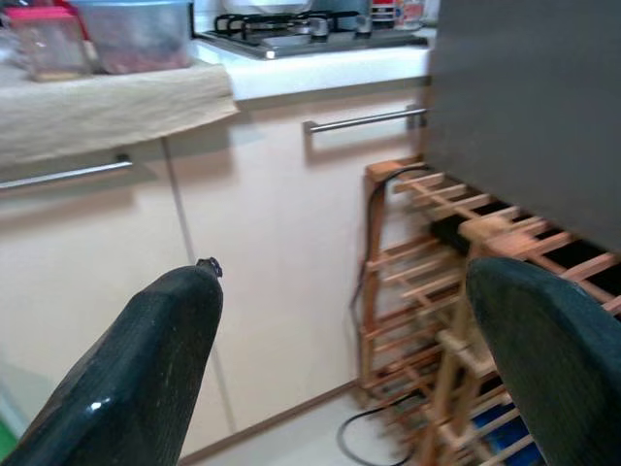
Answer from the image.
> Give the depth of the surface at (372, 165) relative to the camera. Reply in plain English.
The photo places the surface at (372, 165) at a depth of 24.7 in.
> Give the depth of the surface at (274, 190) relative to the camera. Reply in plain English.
The photo places the surface at (274, 190) at a depth of 22.8 in.
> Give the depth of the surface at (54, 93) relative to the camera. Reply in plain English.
The photo places the surface at (54, 93) at a depth of 15.7 in.
